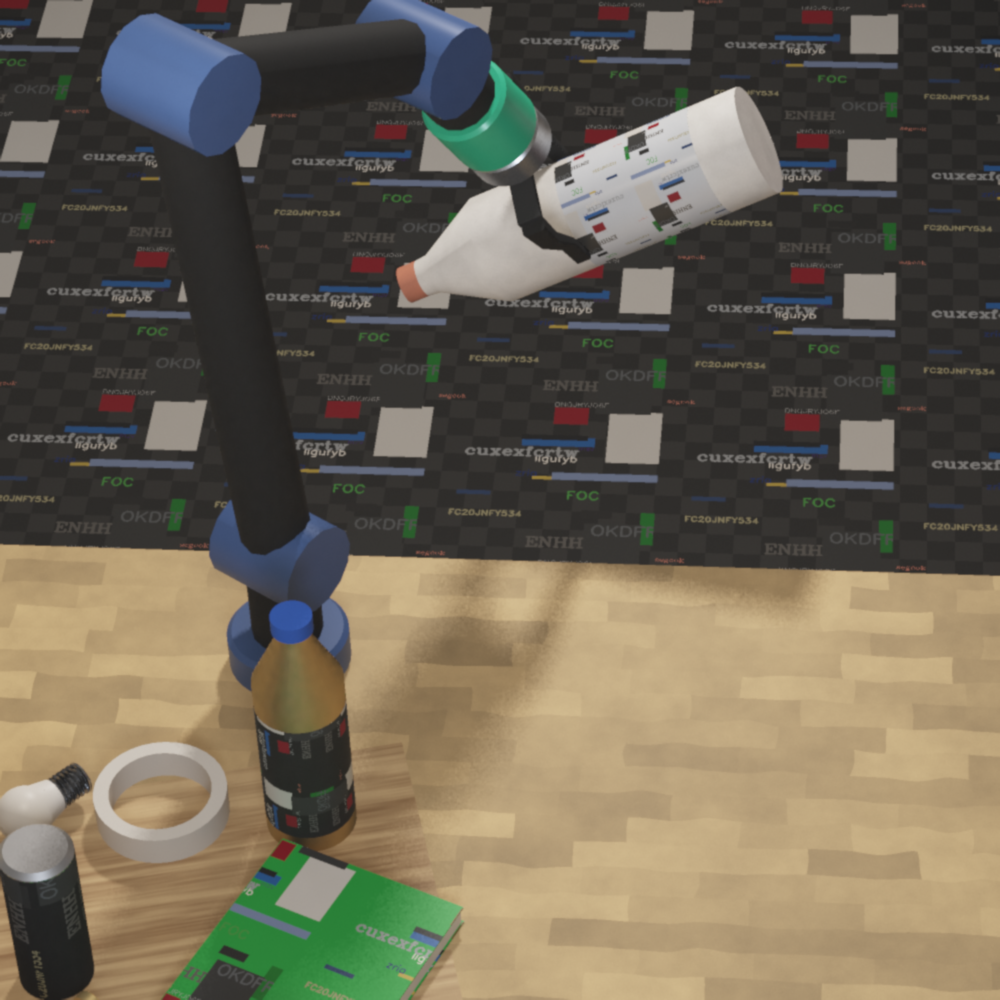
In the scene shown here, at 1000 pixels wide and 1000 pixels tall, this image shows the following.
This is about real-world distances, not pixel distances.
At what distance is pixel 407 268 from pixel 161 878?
1.831ft

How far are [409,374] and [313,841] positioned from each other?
4.791ft

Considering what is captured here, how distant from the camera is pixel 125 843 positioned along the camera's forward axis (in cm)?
272.8

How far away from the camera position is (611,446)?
4.037m

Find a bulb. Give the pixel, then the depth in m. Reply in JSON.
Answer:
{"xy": [43, 799], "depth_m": 2.735}

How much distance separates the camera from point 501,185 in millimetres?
2840

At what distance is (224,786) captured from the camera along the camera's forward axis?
9.036 ft

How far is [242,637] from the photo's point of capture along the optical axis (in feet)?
9.359

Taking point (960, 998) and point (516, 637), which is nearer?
point (960, 998)

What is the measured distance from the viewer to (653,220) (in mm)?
2904

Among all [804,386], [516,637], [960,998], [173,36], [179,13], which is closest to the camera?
[173,36]

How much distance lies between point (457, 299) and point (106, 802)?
61.66 inches

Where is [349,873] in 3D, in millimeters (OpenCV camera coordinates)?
(-108, 268, 2698)

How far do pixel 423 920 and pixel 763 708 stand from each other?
0.332 meters

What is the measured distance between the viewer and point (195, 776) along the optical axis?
9.145ft

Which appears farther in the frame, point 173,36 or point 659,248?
point 659,248

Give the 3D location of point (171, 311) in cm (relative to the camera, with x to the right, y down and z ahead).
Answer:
(-37.0, -21.2, 423.1)

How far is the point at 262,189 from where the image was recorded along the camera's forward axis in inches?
172.81
